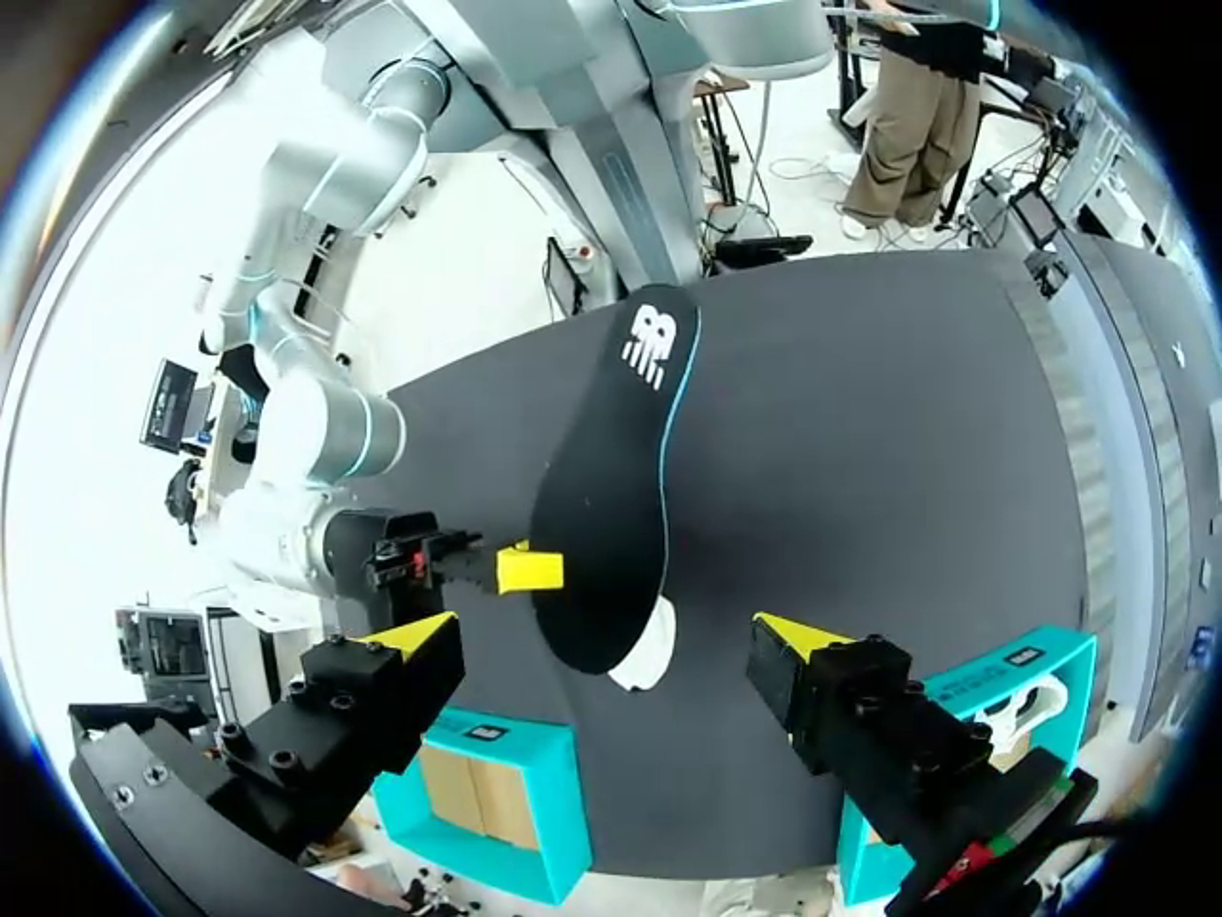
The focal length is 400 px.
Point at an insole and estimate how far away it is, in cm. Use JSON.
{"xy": [611, 476], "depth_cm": 24.1}
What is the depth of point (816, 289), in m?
0.526
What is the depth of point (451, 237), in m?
2.073
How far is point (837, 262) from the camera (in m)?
0.521
